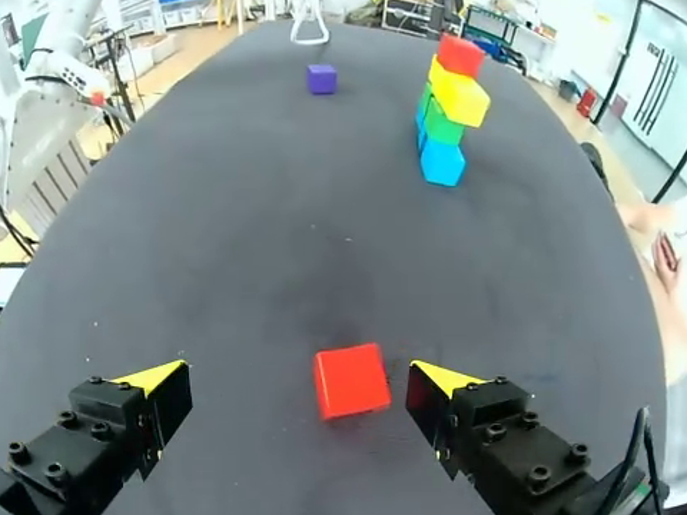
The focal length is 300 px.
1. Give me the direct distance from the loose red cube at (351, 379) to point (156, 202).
20.2 cm
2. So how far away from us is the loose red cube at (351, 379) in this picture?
12.7 cm
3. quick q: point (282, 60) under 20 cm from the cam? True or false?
false
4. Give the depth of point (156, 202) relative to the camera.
21.0 cm
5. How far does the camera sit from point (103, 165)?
23.2 cm
